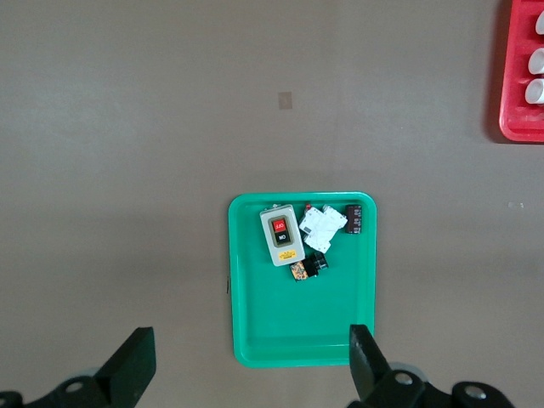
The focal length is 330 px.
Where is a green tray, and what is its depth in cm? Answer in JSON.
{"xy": [290, 323], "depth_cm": 63.7}
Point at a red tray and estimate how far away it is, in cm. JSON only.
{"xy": [520, 118], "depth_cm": 59.4}
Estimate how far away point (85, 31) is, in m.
0.559
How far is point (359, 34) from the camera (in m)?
0.569
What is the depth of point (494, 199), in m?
0.616
